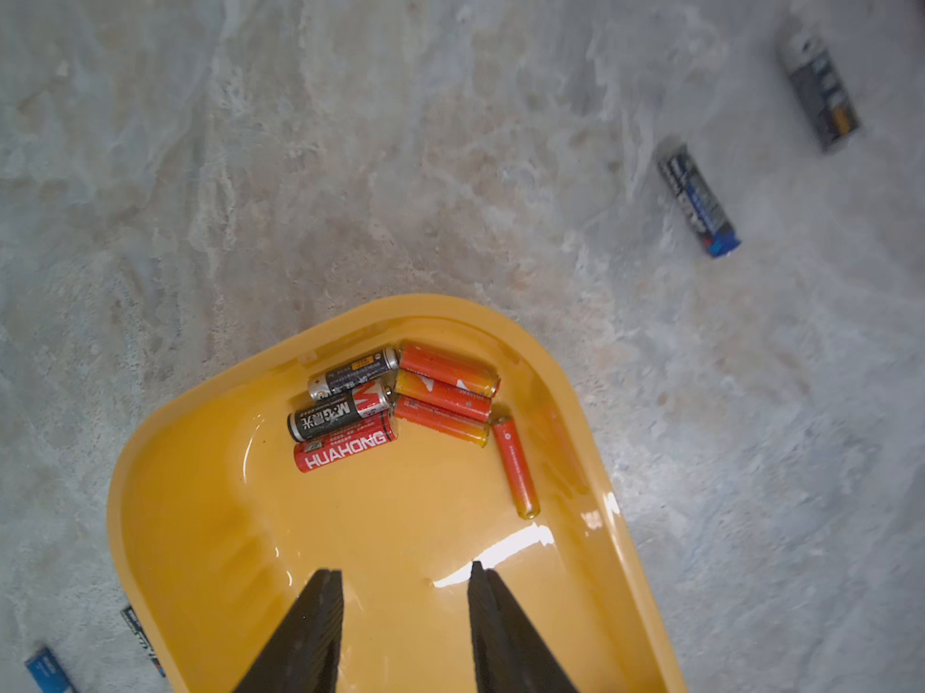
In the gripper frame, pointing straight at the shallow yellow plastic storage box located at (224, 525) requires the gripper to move down.
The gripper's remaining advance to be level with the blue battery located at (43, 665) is 6 cm.
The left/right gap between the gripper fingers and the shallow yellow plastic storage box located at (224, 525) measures 8 cm left.
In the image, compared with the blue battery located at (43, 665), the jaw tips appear higher.
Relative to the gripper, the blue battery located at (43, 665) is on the left.
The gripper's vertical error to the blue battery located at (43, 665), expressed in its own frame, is 16 cm down.
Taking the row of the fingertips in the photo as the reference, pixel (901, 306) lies above it.
